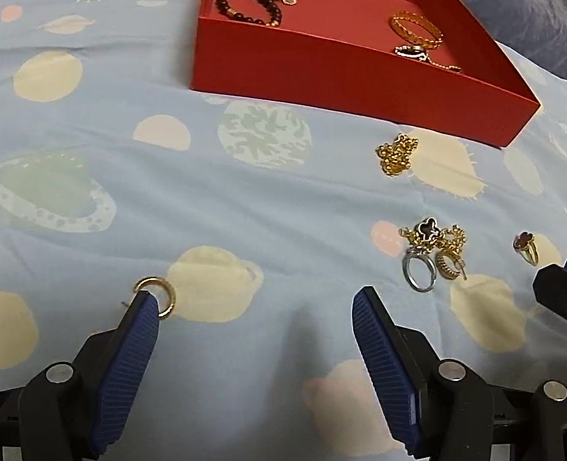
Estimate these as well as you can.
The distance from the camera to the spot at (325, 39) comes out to 7.0 in.
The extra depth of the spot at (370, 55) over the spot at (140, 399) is 2.7 in.
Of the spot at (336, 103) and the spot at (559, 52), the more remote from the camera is the spot at (559, 52).
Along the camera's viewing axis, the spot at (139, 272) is 5.6 in out.
